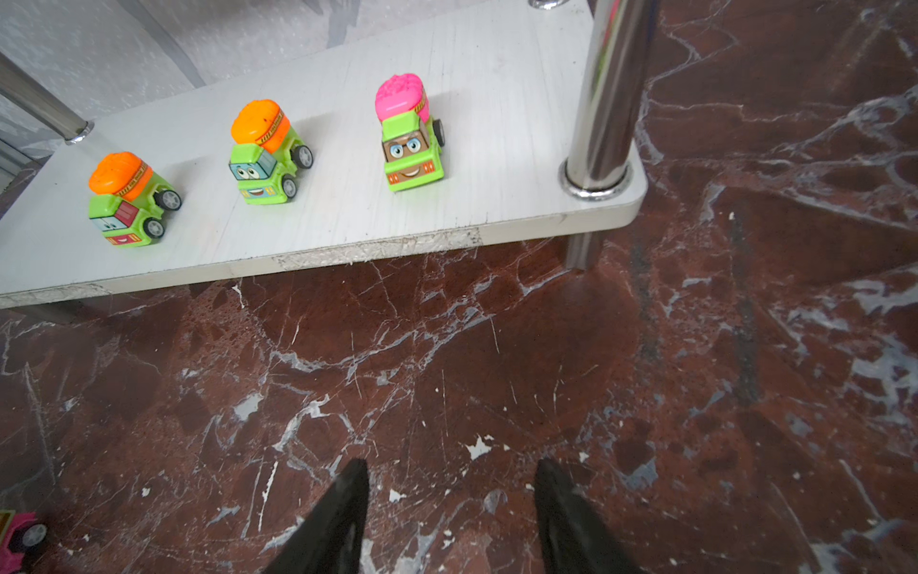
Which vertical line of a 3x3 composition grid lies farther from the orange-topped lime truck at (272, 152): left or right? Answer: Right.
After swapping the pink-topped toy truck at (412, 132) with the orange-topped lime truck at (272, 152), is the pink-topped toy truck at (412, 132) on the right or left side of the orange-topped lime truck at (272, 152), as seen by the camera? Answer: Left.
